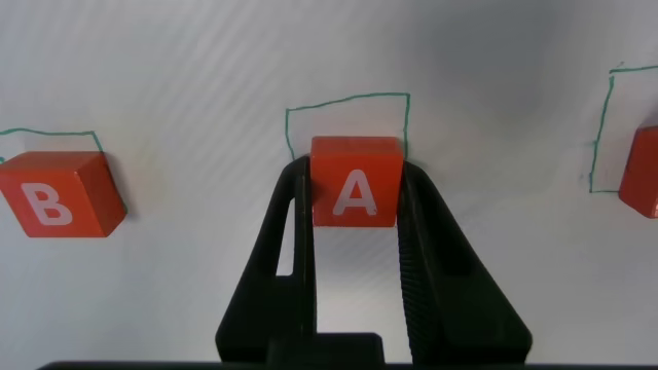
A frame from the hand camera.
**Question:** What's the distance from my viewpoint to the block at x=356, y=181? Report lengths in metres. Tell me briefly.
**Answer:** Seen from the camera, the block at x=356, y=181 lies at a depth of 0.108 m.

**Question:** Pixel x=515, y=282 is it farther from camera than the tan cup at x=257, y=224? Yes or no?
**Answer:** I don't see any tan cup in this image.

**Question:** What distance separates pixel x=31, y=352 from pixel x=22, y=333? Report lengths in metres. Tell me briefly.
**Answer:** The distance of pixel x=31, y=352 from pixel x=22, y=333 is about 0.015 m.

